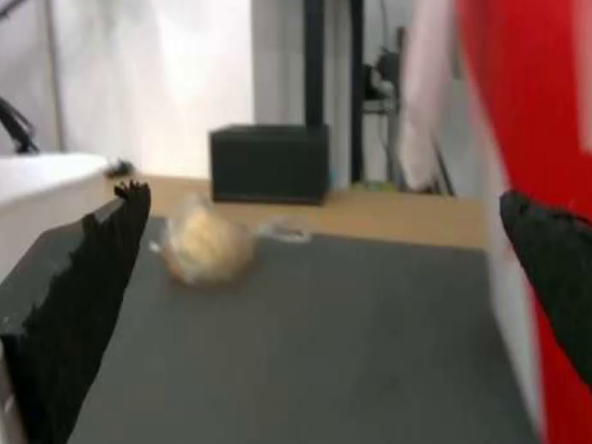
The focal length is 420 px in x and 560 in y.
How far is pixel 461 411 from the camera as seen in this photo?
10.35 inches

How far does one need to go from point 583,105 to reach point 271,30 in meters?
0.827

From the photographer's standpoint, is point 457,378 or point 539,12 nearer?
point 539,12

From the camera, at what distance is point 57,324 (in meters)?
0.082

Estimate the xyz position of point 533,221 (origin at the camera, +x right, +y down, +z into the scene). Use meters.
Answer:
(0.062, 0.000, 0.109)

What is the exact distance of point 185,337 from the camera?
367mm

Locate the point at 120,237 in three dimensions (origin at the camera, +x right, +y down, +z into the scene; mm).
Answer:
(-46, 3, 107)

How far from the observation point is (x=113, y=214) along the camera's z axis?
0.104 metres

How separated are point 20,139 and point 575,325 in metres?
0.983

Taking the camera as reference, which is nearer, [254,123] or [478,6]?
[478,6]

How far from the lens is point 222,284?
1.481 ft

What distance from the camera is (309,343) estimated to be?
347mm

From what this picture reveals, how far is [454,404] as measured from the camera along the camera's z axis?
0.269 m

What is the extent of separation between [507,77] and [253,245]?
0.364 meters

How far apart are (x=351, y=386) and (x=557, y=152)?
0.625ft

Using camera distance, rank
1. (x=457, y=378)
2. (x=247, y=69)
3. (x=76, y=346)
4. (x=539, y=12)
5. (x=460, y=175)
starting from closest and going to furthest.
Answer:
(x=76, y=346) → (x=539, y=12) → (x=457, y=378) → (x=247, y=69) → (x=460, y=175)

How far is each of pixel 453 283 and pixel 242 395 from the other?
9.07 inches

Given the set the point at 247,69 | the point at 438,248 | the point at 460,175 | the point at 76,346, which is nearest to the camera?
the point at 76,346

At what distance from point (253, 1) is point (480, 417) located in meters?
0.736

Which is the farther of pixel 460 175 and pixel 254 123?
pixel 460 175

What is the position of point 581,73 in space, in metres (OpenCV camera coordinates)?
(0.095, -0.037, 0.137)

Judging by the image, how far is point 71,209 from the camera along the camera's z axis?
402 millimetres

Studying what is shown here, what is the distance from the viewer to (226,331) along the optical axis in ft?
1.221
